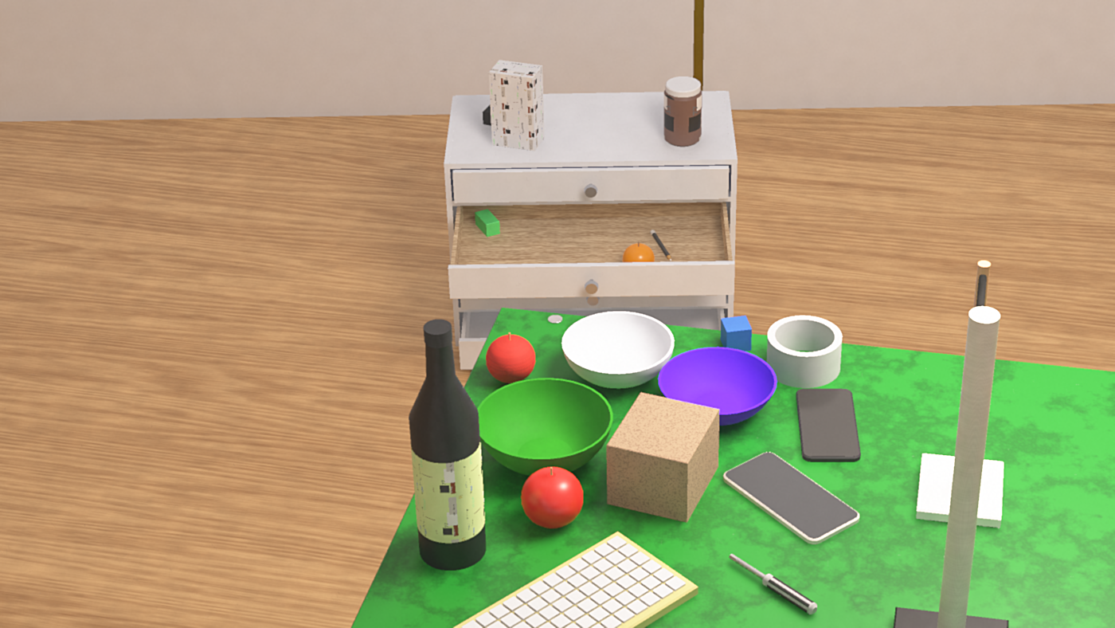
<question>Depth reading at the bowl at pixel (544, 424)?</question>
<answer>245 centimetres</answer>
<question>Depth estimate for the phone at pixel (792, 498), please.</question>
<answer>232 centimetres</answer>
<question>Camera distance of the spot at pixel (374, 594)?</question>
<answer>221 centimetres</answer>
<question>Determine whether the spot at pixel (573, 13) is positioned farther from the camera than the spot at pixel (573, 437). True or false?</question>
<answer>True</answer>
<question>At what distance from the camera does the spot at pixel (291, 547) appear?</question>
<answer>374 centimetres</answer>
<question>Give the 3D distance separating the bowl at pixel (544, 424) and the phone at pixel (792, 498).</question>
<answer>33 centimetres</answer>
